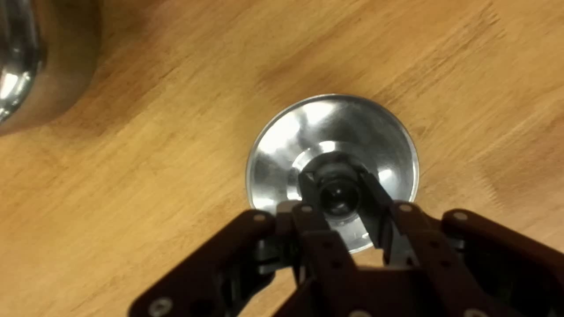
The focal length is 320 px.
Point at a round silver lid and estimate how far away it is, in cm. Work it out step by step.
Pixel: (341, 123)
Edge pixels: (249, 158), (413, 143)
Span in pixels = √((413 − 249)² + (158 − 143)²) = 165 px
Physical span ≈ 8.9 cm
Depth = focal length × physical span / span in pixels = 320 × 8.9 / 165 = 17.3 cm
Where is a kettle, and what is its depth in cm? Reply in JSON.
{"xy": [50, 27], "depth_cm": 13.8}
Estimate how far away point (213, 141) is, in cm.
20.6
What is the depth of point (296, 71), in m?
0.194
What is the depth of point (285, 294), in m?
0.242
